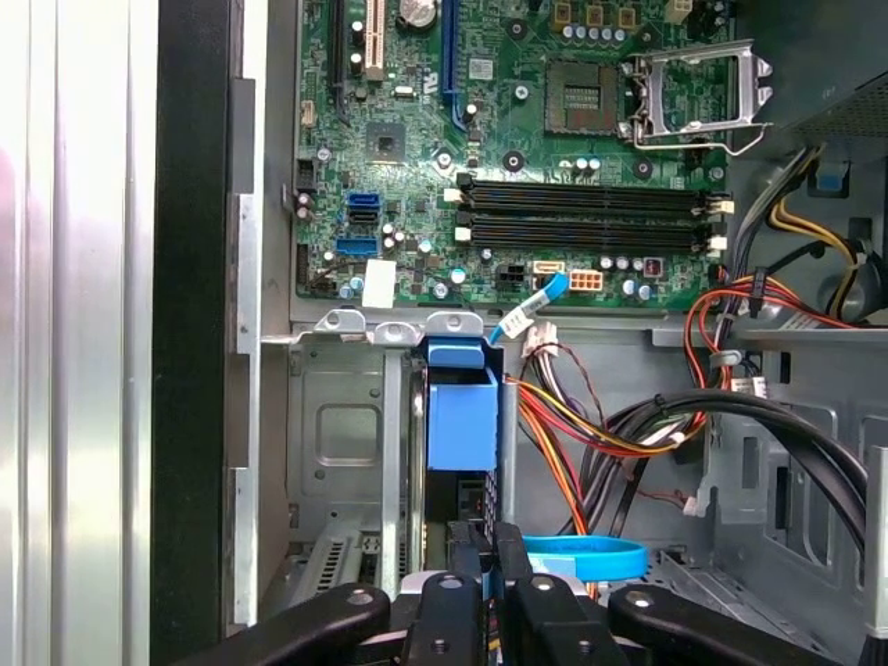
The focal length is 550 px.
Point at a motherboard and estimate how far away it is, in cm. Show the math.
Position in the image: (466, 156)
Opposite edges: (296, 147), (725, 156)
Size in pixels = sqrt((725 - 296)**2 + (156 - 147)**2) = 429 px
Physical size ~ 24.4 cm
Distance = focal length * physical size / size in pixels = 550 * 24.4 / 429 = 31.3 cm
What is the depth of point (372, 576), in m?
0.27
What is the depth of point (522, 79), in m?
0.31
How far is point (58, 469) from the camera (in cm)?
31.4
